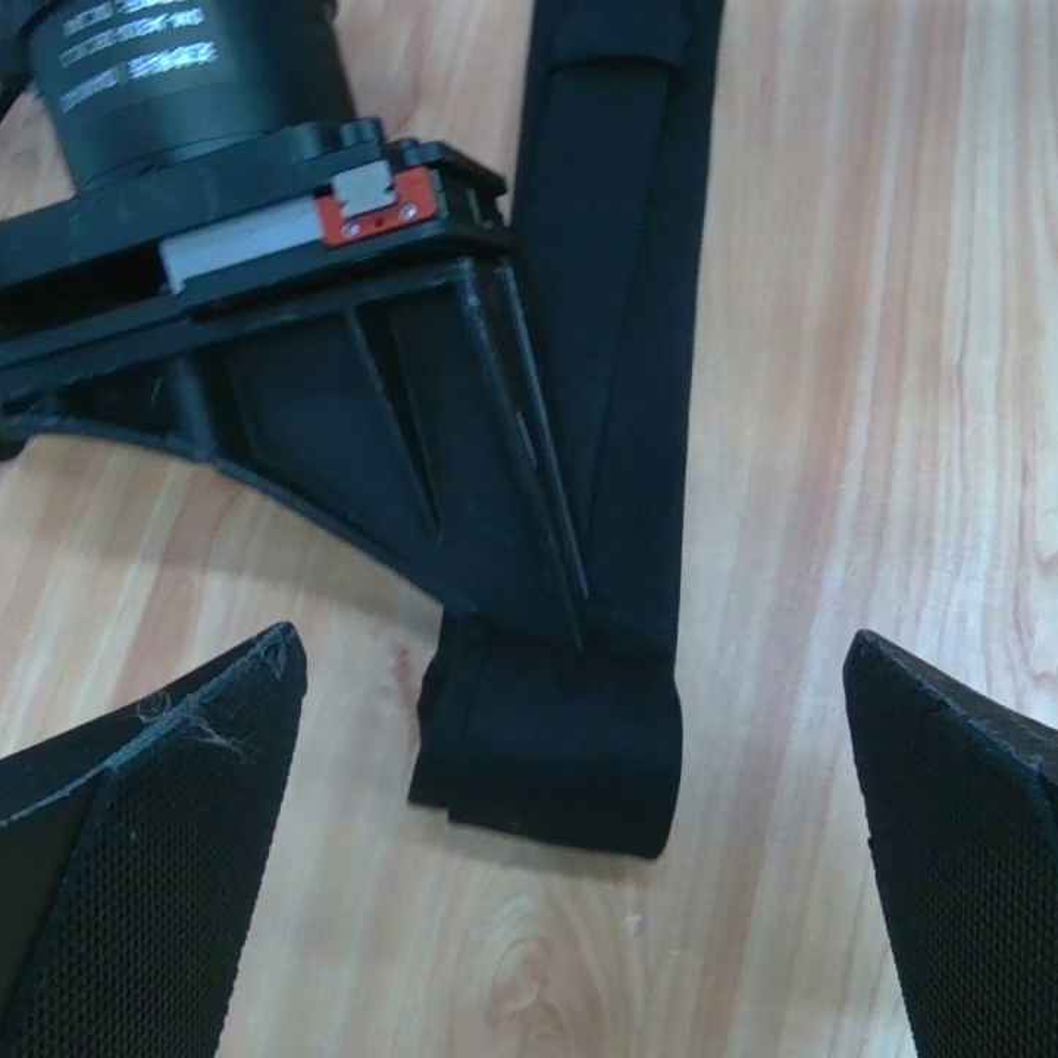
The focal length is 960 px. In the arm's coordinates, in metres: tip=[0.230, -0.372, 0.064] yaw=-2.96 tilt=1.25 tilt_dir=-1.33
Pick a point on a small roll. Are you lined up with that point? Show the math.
Small roll: pixel (550, 754)
Spot straight below the gripper: (604, 705)
Offset right in the image ≈ -0.010 m
Offset up in the image ≈ -0.009 m
Image right, in the arm's axes = (cos(yaw), sin(yaw)) = (cos(-2.96), sin(-2.96)) = (-0.984, -0.181)
Image up, in the arm's axes = (-sin(yaw), cos(yaw)) = (0.181, -0.984)
Move = offset right · image right + offset up · image up = -0.010 · (-0.984, -0.181) + (-0.009) · (0.181, -0.984) = (0.008, 0.011) m
New position = tip + move = (0.230, -0.372) + (0.008, 0.011) = (0.238, -0.361) m
Distance to move = √(0.008² + 0.011²) = 0.014 m
Lined up (within 0.02 m)? 0.014 < 0.02, so yes
